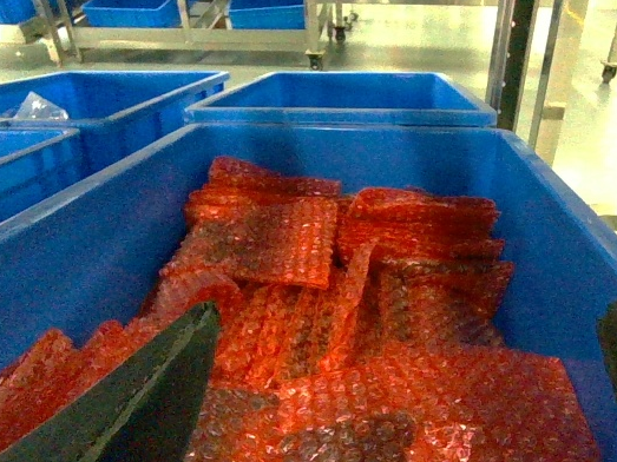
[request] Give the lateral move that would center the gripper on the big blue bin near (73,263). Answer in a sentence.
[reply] The left-right offset of the big blue bin near (73,263) with respect to the end effector is 0.20 metres left.
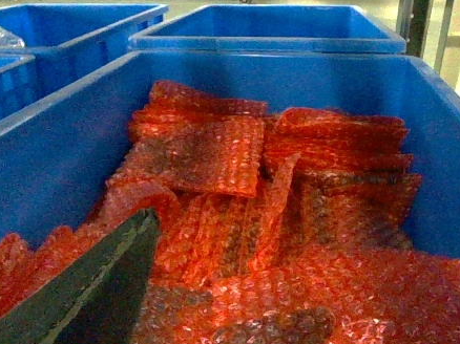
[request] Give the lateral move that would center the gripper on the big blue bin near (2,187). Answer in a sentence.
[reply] The left-right offset of the big blue bin near (2,187) with respect to the end effector is 0.20 metres left.
